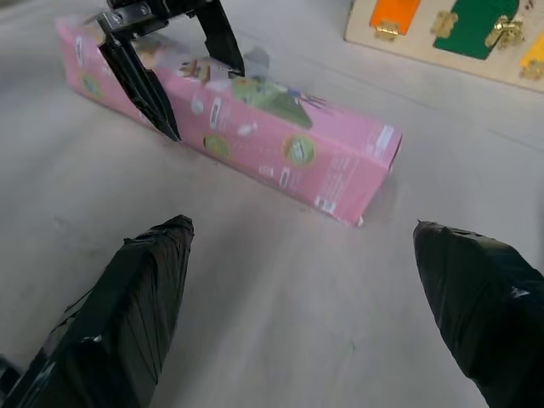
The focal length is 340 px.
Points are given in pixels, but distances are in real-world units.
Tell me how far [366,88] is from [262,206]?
207 mm

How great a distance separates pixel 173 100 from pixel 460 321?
21.1cm

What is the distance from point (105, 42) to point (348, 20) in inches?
12.42

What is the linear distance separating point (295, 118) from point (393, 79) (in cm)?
22.5

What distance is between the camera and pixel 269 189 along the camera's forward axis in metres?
0.24

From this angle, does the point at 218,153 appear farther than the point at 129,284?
Yes

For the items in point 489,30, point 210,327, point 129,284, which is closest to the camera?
point 129,284

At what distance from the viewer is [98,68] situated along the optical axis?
0.24m

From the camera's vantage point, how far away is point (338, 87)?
0.35 metres

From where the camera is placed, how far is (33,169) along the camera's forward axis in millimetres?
223

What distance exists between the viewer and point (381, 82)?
0.37m

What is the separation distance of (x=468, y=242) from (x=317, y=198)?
152 mm

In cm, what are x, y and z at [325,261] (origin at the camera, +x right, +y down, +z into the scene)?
(3.6, 3.6, 21.5)

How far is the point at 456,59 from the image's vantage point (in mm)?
403

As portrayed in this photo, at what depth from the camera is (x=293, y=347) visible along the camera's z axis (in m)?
0.18

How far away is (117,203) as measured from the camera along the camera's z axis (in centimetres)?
21.7

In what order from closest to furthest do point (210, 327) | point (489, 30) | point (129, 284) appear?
1. point (129, 284)
2. point (210, 327)
3. point (489, 30)

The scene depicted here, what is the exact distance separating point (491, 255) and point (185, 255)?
3.05 inches

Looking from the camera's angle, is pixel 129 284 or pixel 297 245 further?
pixel 297 245

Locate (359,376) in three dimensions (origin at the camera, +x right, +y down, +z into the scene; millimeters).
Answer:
(47, 88, 171)

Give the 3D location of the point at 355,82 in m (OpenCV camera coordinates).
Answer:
(0.095, -0.134, 0.362)

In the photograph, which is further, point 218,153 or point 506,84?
point 506,84

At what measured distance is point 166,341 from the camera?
8.0cm
